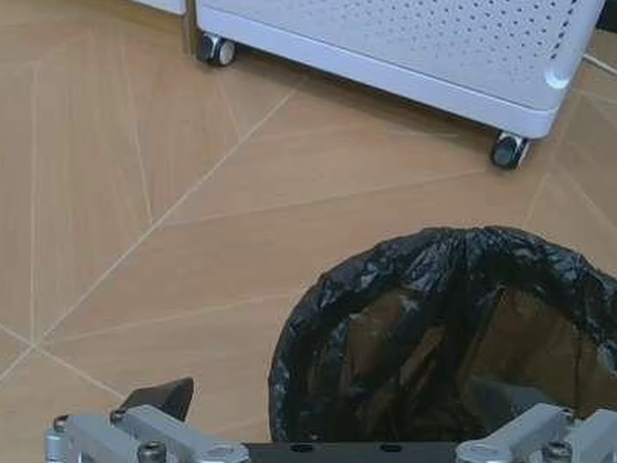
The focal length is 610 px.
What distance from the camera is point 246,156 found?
846 mm

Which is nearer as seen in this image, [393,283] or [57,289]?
[393,283]

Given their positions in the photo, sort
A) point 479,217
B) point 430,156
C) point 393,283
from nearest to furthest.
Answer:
point 393,283 → point 479,217 → point 430,156

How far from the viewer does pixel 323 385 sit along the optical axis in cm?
37.4

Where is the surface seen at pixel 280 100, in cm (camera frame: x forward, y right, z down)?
(93.9, -4.3, -20.0)

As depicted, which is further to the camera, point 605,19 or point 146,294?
point 605,19

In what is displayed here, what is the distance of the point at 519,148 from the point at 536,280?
18.91 inches

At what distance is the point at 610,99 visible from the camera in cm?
98.8

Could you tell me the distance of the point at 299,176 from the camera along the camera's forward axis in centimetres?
82.3

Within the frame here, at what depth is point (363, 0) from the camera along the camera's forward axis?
2.628 feet

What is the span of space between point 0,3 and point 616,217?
1.090 metres

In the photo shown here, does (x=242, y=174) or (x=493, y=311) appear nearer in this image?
(x=493, y=311)

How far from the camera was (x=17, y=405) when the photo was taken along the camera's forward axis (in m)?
0.575

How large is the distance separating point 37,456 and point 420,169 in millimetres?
580

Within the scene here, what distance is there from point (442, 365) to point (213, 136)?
55.7 cm

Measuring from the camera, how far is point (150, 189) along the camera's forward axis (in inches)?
31.09

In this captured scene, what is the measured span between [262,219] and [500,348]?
41.1 centimetres

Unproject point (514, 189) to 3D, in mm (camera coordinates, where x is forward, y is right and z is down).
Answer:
(824, 279, -55)

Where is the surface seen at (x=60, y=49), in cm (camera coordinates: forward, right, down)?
(101.4, -41.4, -30.3)

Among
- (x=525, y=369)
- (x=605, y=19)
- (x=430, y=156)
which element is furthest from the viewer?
(x=605, y=19)

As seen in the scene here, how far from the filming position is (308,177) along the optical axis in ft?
2.694

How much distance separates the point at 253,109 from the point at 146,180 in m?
0.211

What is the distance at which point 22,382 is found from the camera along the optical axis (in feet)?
1.941
